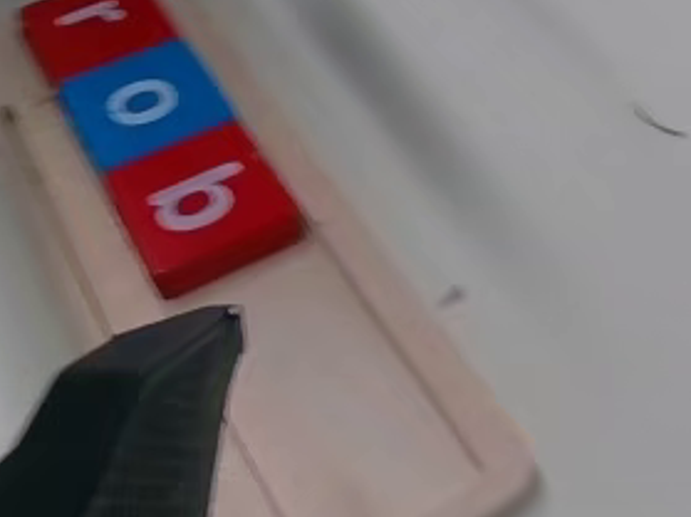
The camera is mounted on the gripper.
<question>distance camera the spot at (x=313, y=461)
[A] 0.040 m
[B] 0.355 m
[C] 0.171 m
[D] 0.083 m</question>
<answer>C</answer>
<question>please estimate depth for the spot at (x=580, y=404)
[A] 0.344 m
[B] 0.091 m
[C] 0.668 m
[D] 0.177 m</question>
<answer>D</answer>
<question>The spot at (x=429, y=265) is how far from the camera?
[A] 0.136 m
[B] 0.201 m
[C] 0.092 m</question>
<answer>B</answer>
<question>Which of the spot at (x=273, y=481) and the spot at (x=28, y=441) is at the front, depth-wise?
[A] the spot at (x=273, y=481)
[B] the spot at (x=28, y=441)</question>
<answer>B</answer>
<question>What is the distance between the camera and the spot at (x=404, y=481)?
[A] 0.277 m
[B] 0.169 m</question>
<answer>B</answer>
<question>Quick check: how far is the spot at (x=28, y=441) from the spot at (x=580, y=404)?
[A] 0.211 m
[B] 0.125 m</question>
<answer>B</answer>
